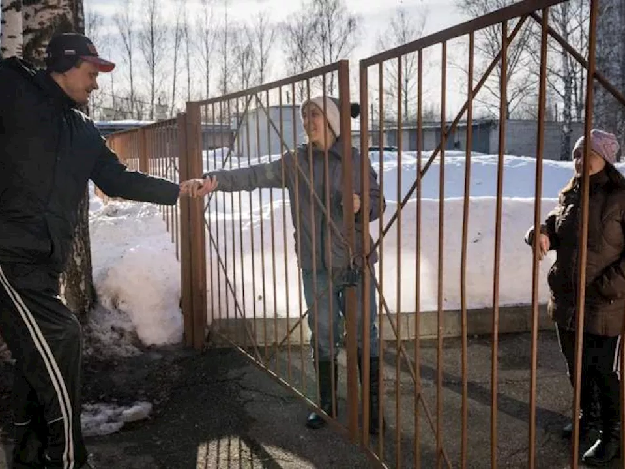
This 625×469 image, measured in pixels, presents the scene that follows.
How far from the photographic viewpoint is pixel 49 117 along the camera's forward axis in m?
2.72

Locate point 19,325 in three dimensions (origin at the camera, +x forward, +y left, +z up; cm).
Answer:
(261, 121, -37)

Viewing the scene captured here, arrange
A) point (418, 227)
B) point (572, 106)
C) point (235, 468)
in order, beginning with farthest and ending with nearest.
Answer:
point (572, 106)
point (235, 468)
point (418, 227)

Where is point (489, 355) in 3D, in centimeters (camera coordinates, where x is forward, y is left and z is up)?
(474, -127, -87)

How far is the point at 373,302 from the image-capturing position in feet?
11.1

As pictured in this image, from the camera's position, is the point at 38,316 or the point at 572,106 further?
the point at 572,106

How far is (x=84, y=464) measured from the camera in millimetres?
2806

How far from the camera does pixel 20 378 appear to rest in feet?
9.58

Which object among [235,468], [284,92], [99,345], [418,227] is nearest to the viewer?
[418,227]

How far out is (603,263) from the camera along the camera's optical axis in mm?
2989

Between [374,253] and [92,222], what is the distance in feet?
21.4

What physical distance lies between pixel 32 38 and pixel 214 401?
10.3ft

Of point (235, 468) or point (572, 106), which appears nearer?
point (235, 468)

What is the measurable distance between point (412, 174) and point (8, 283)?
1187cm

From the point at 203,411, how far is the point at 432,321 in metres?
1.97

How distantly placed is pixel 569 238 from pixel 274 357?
7.32ft

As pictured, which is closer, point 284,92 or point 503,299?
point 284,92

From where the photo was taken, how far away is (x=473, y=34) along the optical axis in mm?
2079

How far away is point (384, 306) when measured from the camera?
2.75 meters

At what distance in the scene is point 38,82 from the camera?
9.01 feet

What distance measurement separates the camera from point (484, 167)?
15.7 metres

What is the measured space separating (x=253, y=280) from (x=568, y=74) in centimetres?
2076

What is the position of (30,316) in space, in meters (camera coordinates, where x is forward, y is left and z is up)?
(2.62, 1.16, -0.34)
